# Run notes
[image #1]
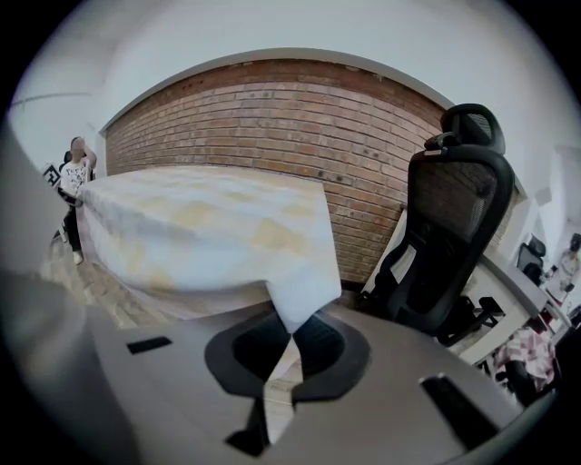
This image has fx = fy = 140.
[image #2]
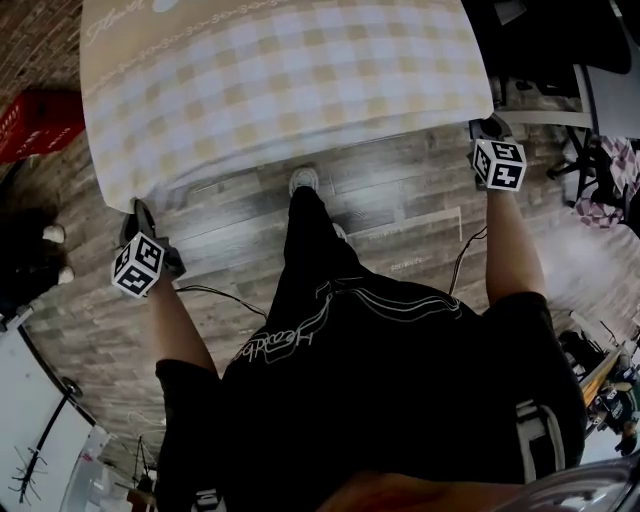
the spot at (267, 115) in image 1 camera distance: 64.4 cm
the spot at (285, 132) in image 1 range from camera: 67.3 cm
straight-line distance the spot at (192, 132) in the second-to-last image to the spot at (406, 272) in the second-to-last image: 152.4 cm
